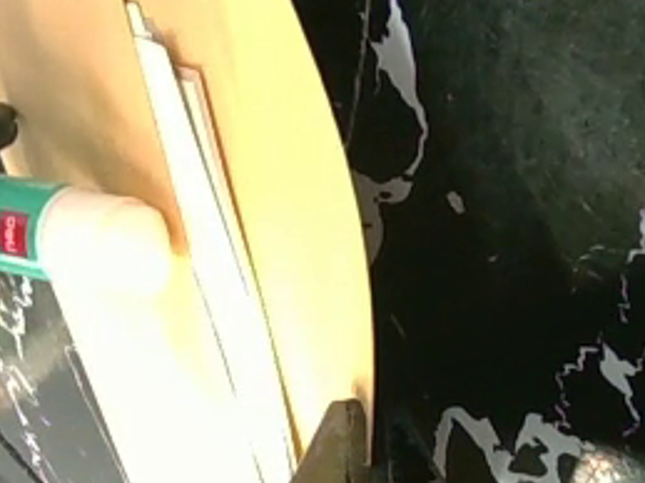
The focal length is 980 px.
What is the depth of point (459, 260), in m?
0.13
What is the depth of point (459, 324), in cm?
13.3
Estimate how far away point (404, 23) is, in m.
0.11
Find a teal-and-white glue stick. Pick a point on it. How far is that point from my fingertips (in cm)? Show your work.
Where the fingertips would meet: at (369, 424), depth ~ 14.9 cm
Teal-and-white glue stick: at (18, 225), depth ~ 18.4 cm
Forward = object depth - fingertip depth = 18.4 - 14.9 = 3.5 cm
Right of the fingertips ~ -6.7 cm
Down from the fingertips ~ -3.3 cm
Total distance = sqrt(forward**2 + right**2 + down**2) = sqrt(3.5**2 + (-6.7)**2 + (-3.3)**2) = 8.2 cm
